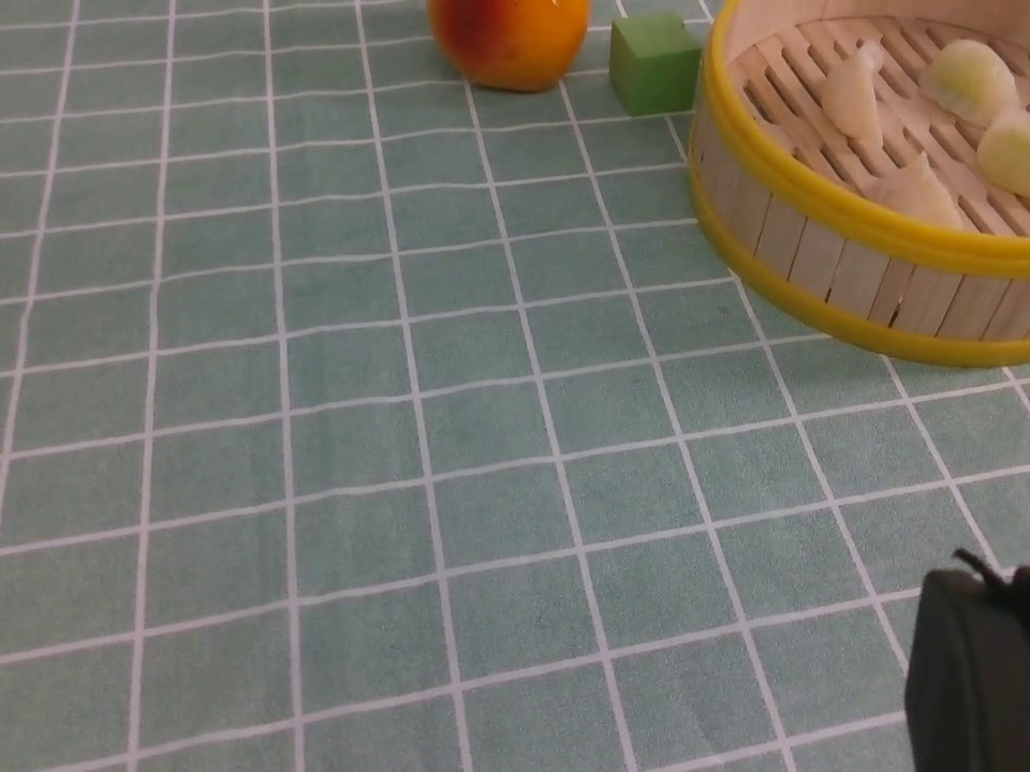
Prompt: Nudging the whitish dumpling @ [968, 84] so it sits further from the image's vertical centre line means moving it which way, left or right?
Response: Right.

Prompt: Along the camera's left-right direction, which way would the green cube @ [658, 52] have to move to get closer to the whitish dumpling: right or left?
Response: Right.

